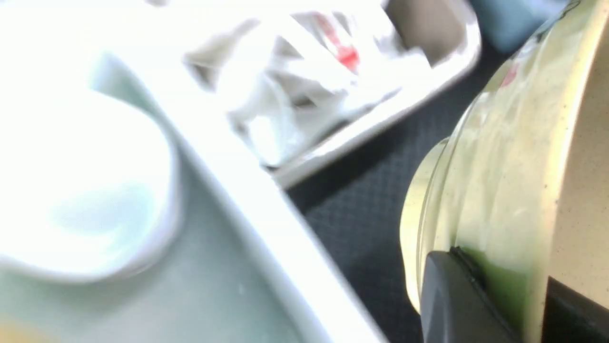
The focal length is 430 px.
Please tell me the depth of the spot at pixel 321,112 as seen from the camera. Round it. The depth is 33 centimeters.
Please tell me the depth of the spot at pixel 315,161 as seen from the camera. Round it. The depth is 30 centimeters.
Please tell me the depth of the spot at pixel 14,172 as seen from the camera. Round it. The depth is 28 centimeters.
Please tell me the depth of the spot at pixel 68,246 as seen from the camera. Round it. The depth is 27 centimeters.
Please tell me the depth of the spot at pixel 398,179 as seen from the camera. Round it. The depth is 39 centimeters.
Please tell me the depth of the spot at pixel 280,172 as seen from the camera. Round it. The depth is 30 centimeters.
